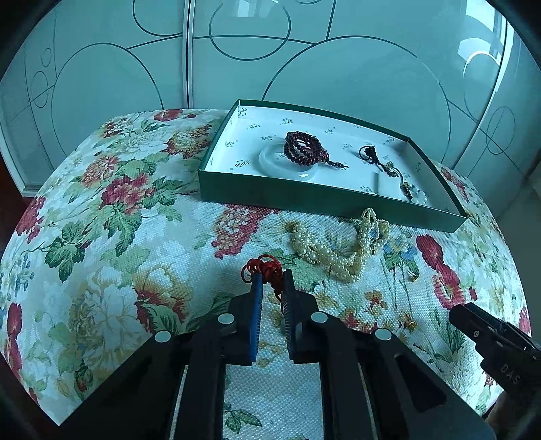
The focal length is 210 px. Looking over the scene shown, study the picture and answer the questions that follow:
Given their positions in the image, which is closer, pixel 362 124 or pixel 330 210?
pixel 330 210

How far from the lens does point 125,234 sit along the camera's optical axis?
152 millimetres

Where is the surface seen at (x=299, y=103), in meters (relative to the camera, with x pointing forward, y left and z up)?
(0.363, -0.054, 0.248)

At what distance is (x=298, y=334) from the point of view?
68 millimetres

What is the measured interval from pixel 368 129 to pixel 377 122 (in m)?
0.095

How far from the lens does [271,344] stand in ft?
0.390

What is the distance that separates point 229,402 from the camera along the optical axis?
90mm

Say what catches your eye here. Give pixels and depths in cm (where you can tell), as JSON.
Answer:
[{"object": "dark red bead bracelet", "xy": [304, 149]}, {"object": "pearl necklace", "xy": [343, 264]}, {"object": "green box", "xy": [304, 198], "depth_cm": 17.8}]

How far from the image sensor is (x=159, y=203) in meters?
0.179

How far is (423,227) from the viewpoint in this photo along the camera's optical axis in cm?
20.5

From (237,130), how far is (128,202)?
0.187 meters

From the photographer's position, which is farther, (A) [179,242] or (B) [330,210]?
(B) [330,210]

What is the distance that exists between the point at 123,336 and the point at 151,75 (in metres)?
0.474

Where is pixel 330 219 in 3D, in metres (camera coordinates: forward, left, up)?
(0.194, -0.055, 0.007)

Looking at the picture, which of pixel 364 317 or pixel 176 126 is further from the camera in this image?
pixel 176 126

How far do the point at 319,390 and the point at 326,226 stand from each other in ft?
0.456

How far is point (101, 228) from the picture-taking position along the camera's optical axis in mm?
151

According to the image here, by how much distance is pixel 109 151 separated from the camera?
23.2 cm
